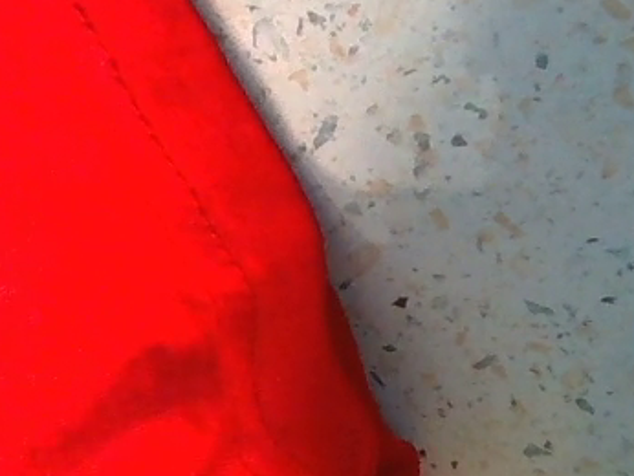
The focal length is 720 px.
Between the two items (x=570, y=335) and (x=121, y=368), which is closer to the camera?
(x=570, y=335)

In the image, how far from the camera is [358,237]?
0.308 feet

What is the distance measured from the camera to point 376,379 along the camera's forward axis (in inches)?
3.86

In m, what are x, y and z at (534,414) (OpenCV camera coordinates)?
(0.028, 0.023, 0.092)

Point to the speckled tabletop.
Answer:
[631,107]

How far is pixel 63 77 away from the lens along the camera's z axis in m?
0.099

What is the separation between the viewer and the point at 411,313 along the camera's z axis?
3.70 inches

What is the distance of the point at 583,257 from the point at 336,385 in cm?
3.6

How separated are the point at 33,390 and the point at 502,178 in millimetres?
80

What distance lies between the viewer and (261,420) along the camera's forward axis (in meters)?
0.101

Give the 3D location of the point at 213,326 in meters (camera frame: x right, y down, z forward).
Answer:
(-0.015, 0.013, 0.101)

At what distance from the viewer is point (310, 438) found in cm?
9.8

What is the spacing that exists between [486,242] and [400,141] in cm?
1.6

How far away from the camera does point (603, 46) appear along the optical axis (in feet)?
0.260

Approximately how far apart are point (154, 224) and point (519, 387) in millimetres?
54

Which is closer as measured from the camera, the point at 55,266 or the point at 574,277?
the point at 574,277

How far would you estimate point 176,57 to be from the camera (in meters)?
0.094
